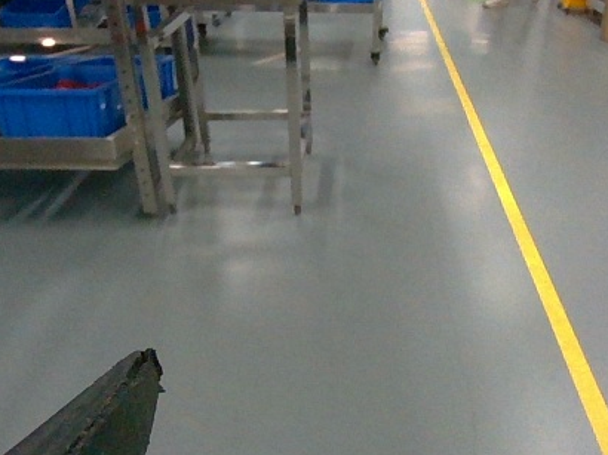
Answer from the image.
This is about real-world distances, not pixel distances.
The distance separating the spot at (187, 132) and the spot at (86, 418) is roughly 273 centimetres.
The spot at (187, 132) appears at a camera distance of 273 centimetres.
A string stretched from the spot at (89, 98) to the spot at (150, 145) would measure 29 centimetres.
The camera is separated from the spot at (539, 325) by 162 centimetres.
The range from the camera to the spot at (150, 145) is 215 centimetres.
